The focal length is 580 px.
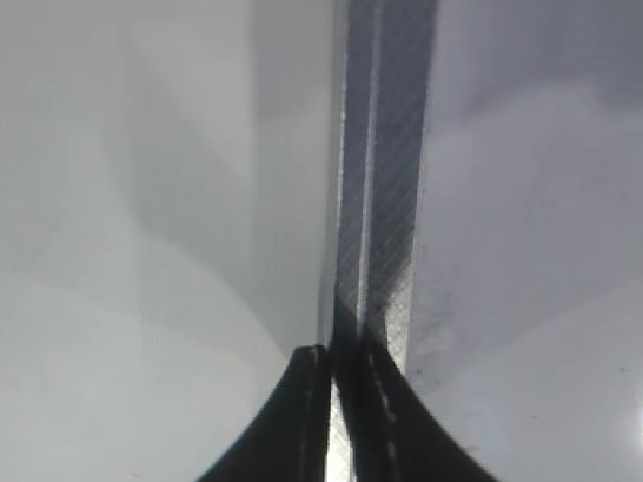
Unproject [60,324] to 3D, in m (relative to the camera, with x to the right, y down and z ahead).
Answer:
(-0.057, 0.018, 0.128)

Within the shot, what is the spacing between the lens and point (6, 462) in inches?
5.39

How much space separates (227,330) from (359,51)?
6.7 centimetres

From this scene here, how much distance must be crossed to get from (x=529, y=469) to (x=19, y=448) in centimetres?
12.1

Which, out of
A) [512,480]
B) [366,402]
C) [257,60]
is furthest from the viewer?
[512,480]

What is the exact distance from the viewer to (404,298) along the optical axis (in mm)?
127

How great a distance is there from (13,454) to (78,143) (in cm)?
7.5

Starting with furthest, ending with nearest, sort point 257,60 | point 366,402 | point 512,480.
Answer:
1. point 512,480
2. point 257,60
3. point 366,402

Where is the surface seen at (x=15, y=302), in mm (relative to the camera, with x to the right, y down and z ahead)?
(-65, 13, 125)

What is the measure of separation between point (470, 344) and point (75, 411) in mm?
91

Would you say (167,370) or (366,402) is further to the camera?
(167,370)

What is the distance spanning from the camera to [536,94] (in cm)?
11.7

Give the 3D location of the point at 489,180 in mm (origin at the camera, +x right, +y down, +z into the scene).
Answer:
(35, -13, 121)

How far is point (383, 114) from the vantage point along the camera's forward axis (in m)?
0.115

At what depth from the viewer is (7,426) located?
0.440 feet

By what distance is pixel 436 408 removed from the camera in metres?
0.137

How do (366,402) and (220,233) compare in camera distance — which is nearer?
(366,402)

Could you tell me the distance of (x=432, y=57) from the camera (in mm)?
113

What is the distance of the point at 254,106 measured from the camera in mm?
117

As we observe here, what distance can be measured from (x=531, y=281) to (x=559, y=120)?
0.116 ft

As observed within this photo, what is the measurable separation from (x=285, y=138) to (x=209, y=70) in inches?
0.78

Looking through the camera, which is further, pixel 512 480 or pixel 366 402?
pixel 512 480

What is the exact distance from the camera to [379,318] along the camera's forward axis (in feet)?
0.419
